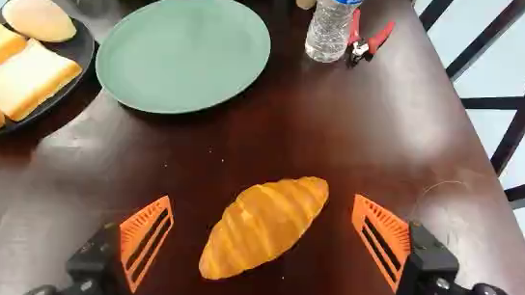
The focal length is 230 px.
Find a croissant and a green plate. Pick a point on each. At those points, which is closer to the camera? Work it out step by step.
Croissant: at (270, 215), depth: about 19.8 cm
Green plate: at (185, 53), depth: about 34.5 cm
Depths: 19.8 < 34.5
Closer to the camera: croissant
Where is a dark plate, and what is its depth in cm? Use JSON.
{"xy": [77, 48], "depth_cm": 35.1}
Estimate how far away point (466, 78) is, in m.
1.27
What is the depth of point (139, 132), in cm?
28.8
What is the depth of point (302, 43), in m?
0.36
